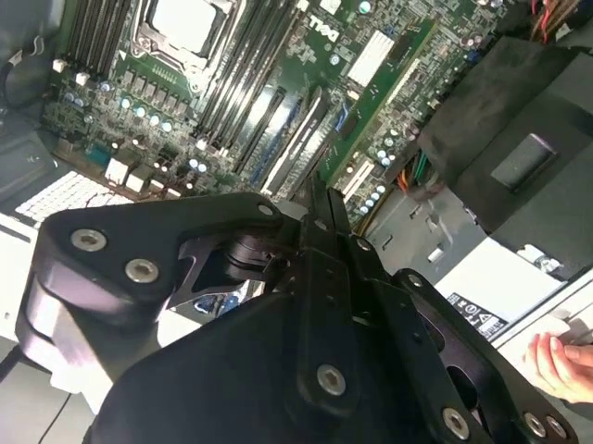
Prompt: Distance of the surface at 533,75 relative to the surface at 510,183 (centimeters)?
Response: approx. 6.8 cm

Prompt: What's the distance to the surface at 533,75 from the camera position (centimeters)?
Response: approx. 21.8 cm

Prompt: Find the depth of the surface at 585,271. (in centimeters)
Response: approx. 22.2 cm

Prompt: What is the distance between the surface at 163,293 and the surface at 544,302, measured point to point (centimeters)?
Response: approx. 25.5 cm

Prompt: Could you estimate how far the surface at 343,97 is from the camera (centimeters)?
Response: approx. 32.2 cm

Prompt: How far does the camera sit from the surface at 163,293 (centimeters)?
Response: approx. 7.2 cm

Prompt: Estimate the camera's range to the surface at 573,295. (in centimeters)
Response: approx. 23.4 cm

